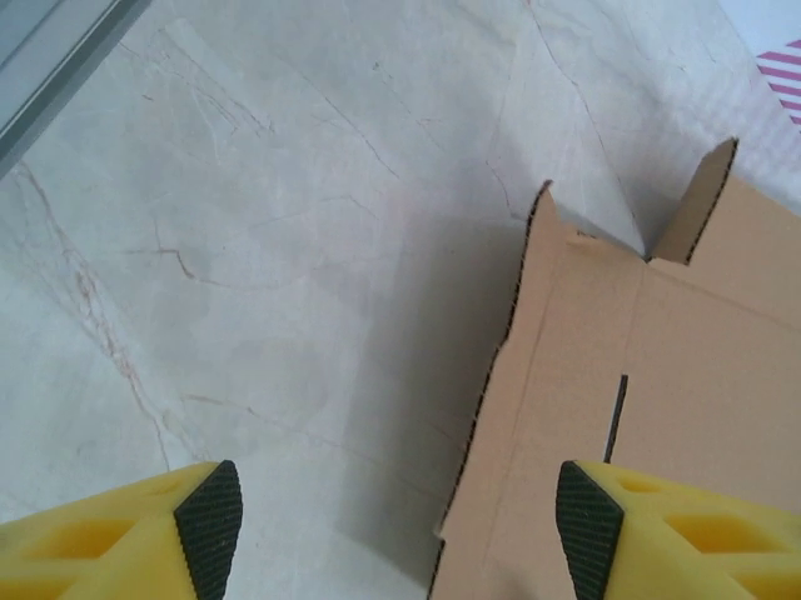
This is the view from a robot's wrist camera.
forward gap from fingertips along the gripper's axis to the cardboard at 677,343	129 mm.
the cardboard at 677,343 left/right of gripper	Right.
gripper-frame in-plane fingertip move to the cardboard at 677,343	133 mm right, then 46 mm down.
